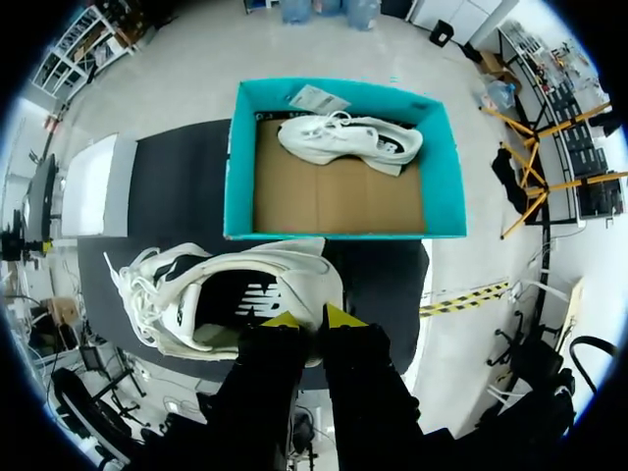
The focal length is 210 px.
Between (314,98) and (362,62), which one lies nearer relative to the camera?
(314,98)

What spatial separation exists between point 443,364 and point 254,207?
6.374 ft

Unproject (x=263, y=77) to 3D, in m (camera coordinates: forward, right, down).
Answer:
(1.206, -0.391, -1.159)

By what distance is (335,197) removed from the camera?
441mm

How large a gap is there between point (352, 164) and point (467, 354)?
206.5 cm

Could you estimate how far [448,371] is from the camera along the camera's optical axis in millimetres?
1292

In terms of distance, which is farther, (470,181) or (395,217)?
(470,181)

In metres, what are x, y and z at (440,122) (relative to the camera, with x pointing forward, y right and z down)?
(0.333, 0.260, -0.229)

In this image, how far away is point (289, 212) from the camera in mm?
434

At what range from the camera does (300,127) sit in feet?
1.22

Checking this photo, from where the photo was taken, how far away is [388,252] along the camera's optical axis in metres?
0.45

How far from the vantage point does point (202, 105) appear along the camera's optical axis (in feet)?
3.86

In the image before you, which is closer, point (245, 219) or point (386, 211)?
point (245, 219)

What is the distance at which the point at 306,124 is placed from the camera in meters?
0.37

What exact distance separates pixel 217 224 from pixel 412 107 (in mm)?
502

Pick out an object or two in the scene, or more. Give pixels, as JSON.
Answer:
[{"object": "teal shoebox", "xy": [339, 234]}]

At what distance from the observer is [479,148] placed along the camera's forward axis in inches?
51.22

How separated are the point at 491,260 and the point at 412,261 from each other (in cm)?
153.1
